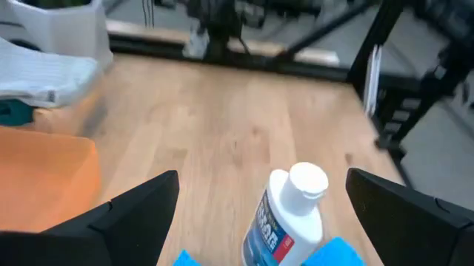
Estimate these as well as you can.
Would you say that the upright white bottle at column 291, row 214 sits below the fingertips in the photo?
Yes

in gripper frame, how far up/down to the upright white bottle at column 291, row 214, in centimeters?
Down by 5.8 cm

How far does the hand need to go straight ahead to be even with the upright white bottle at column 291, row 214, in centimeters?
4.7 cm

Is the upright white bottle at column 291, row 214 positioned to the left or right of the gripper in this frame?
Right

